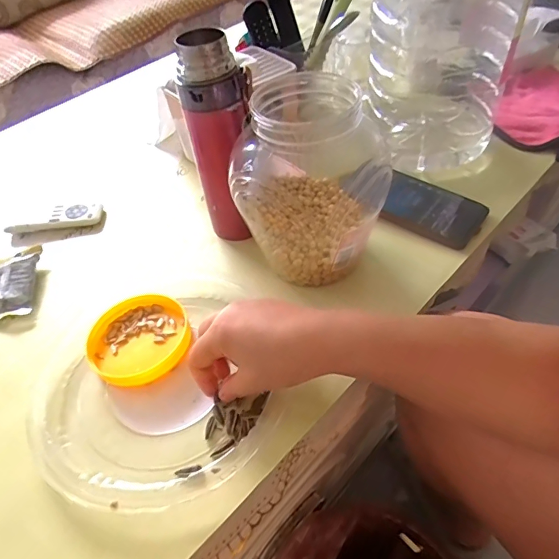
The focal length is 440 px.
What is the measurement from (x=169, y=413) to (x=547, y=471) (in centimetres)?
32.2

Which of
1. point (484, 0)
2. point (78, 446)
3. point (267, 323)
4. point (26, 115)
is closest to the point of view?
point (267, 323)

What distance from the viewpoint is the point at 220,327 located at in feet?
1.090

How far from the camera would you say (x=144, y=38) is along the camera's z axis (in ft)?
4.327

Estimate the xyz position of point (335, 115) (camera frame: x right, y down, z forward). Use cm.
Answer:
(5.7, -16.8, 44.7)

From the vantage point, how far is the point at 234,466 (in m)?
0.340

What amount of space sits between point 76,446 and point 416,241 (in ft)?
1.301

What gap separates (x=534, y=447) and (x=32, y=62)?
1.365 metres

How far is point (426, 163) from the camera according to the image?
570 millimetres

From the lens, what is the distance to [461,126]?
0.596 meters

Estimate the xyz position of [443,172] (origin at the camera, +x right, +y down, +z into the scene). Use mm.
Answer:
(214, -139, 571)

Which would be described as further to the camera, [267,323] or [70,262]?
[70,262]

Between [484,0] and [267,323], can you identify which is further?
[484,0]

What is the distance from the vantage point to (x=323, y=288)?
0.470 meters

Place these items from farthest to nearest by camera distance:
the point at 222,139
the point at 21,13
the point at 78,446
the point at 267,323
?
the point at 21,13 → the point at 222,139 → the point at 78,446 → the point at 267,323

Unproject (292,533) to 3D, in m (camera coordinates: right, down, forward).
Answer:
(0.016, 0.301, 0.517)

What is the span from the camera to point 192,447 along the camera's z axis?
362 mm

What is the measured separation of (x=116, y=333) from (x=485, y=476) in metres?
0.376

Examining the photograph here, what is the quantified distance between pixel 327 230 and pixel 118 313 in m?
0.234

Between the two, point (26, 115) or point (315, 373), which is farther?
point (26, 115)

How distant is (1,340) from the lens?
46.3cm

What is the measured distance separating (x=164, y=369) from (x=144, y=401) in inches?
1.35

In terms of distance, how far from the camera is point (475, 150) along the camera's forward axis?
0.571 m
